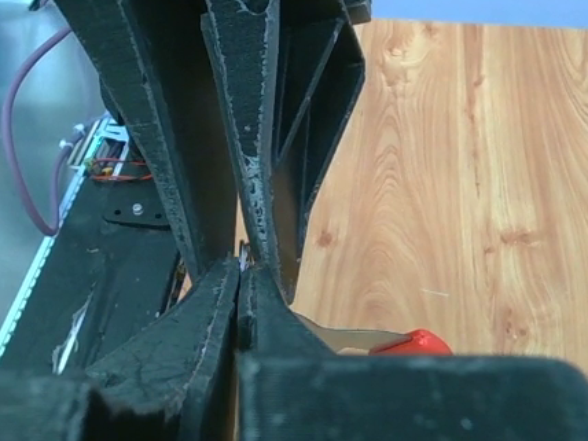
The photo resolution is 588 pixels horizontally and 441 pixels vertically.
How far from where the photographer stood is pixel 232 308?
0.108 m

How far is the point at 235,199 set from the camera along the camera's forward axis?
0.564ft

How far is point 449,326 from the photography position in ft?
1.575

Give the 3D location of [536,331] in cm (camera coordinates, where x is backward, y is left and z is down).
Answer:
(-47.5, -19.0, 8.7)

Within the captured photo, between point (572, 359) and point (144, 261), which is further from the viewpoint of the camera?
point (144, 261)

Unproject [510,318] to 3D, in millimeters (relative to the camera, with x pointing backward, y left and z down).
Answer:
(-483, -173, 78)

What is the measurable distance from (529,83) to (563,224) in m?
0.194

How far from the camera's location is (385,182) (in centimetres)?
57.2

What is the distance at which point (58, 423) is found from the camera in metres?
0.034

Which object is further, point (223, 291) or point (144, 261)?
point (144, 261)

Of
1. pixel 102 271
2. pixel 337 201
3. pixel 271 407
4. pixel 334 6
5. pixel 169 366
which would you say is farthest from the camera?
pixel 337 201

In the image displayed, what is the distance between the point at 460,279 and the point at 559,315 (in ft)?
0.262

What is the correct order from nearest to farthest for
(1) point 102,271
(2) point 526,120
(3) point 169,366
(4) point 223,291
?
(3) point 169,366
(4) point 223,291
(1) point 102,271
(2) point 526,120

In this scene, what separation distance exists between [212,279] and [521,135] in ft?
1.801

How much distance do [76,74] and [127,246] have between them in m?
0.271

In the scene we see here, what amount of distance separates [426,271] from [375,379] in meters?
0.491

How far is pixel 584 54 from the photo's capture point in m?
0.681

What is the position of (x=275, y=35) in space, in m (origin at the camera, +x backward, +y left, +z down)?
(-0.133, 0.004, -0.042)

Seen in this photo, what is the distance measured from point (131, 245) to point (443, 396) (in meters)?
0.524

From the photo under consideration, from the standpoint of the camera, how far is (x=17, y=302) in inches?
19.62

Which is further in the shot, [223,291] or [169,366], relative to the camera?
[223,291]

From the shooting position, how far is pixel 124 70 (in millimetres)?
138

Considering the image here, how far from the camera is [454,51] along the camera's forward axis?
691 mm
